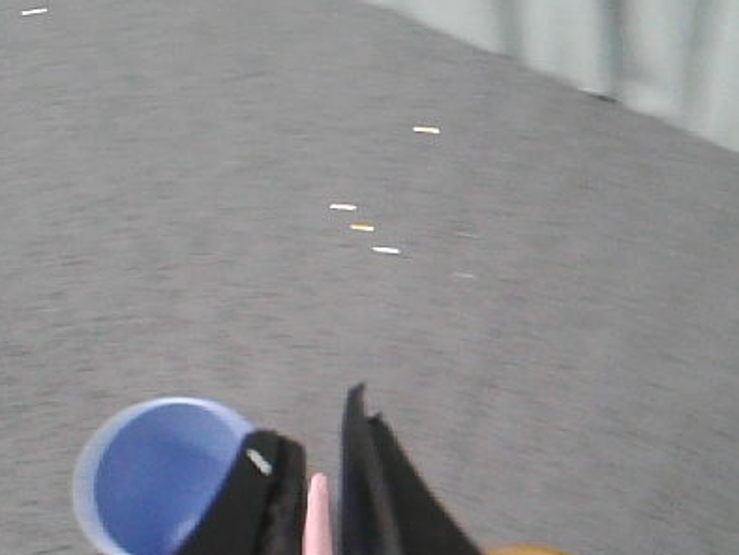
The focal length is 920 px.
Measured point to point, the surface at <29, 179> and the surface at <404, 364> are 30.3cm apart.
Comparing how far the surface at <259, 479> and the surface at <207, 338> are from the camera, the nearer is the surface at <259, 479>.
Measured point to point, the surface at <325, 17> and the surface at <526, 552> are 51.6cm apart.
